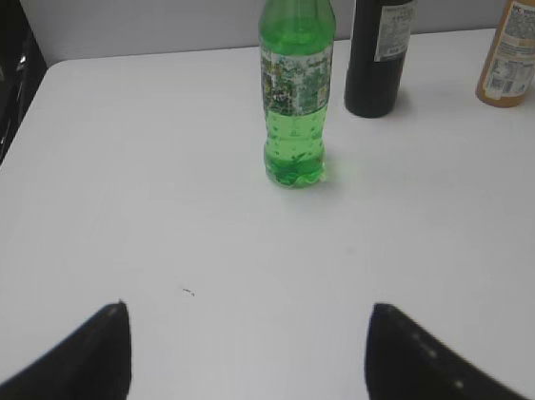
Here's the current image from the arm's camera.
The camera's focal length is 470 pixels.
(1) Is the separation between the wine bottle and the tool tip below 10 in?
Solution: No.
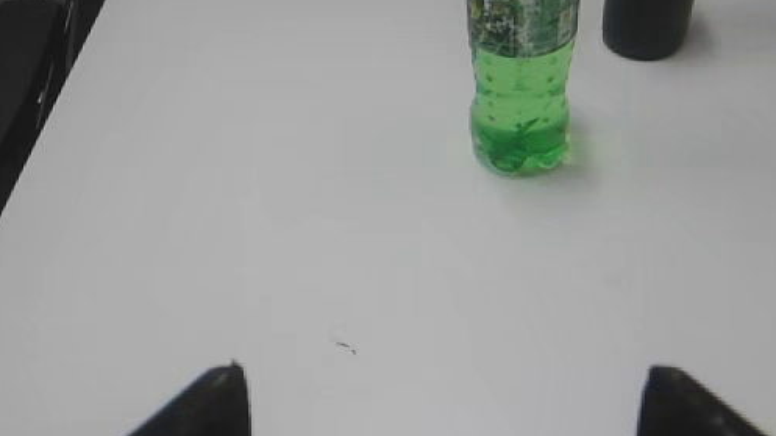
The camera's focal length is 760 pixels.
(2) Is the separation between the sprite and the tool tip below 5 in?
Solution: No.
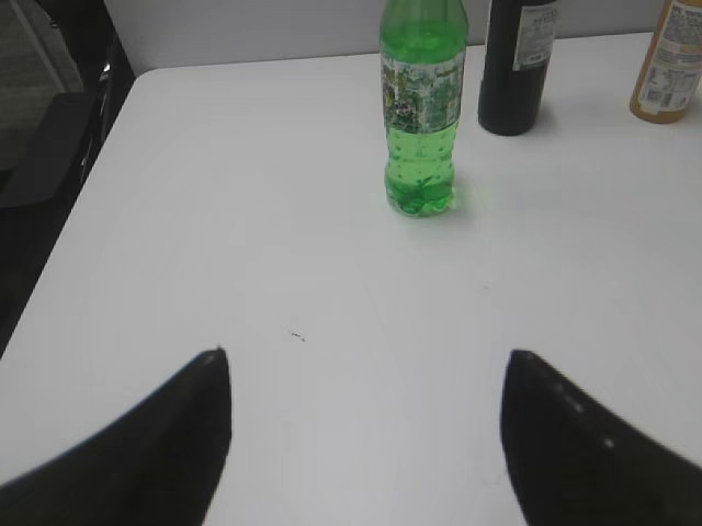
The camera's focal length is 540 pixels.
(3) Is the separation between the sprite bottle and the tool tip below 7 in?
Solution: No.
